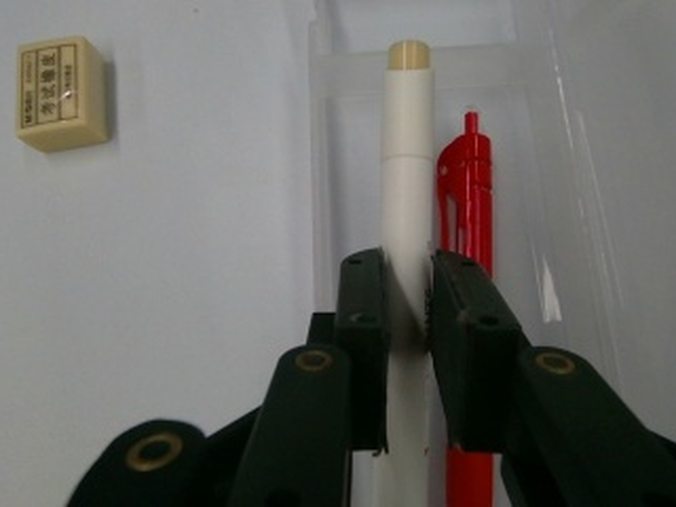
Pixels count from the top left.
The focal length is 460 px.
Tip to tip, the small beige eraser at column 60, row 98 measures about 1.4 inches.
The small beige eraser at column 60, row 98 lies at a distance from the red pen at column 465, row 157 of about 4.9 inches.
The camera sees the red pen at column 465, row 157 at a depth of 5.1 inches.
